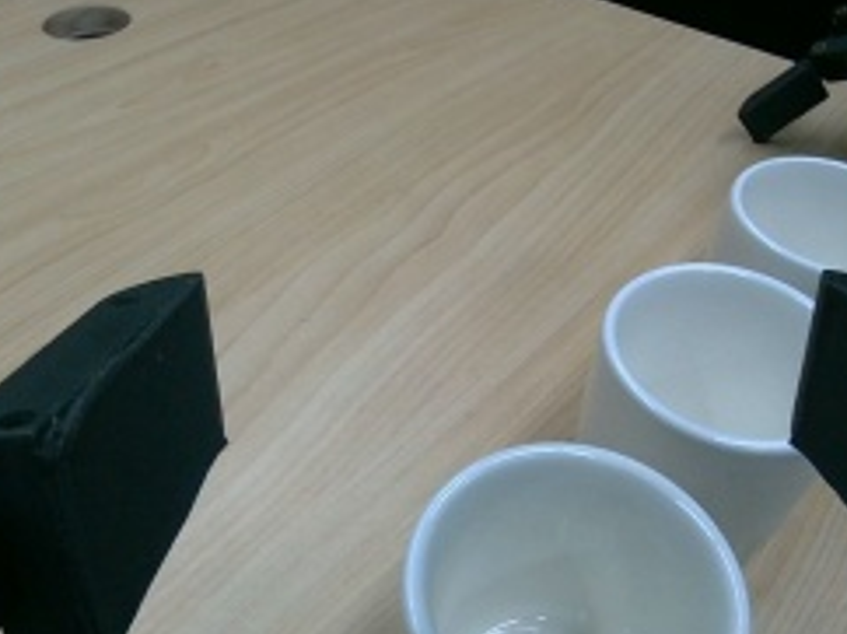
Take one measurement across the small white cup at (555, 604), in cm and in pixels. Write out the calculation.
Real span ≈ 6.2 cm
Edges: (404, 607), (747, 601)
Span in the image = √((747 - 404)² + (607 - 601)²) = 343 px
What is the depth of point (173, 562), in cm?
21.2
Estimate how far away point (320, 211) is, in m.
0.328
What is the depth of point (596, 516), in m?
0.166
